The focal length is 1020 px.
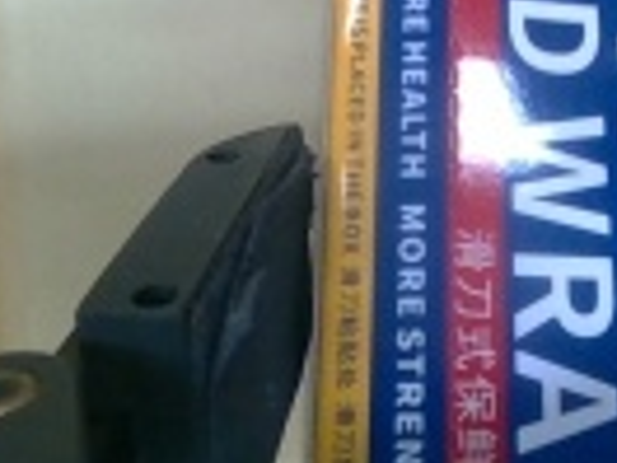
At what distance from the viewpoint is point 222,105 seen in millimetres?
227

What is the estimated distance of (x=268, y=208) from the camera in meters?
0.09

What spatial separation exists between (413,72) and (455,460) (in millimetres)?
32

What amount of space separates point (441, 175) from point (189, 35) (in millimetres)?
148

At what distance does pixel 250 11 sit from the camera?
0.22 m

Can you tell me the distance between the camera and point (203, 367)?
7.3 centimetres

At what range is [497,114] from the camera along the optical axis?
0.09 meters

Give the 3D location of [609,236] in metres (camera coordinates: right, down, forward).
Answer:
(0.025, 0.000, 0.083)

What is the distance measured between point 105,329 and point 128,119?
6.30 inches

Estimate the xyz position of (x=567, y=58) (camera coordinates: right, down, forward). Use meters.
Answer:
(0.023, -0.015, 0.087)

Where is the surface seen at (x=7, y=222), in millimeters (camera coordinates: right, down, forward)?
(-63, -3, 230)

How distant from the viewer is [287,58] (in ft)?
0.74

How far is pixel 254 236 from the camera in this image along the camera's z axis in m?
0.08

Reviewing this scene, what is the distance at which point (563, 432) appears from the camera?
80mm

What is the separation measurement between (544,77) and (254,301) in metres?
0.03

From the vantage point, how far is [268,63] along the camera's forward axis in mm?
225
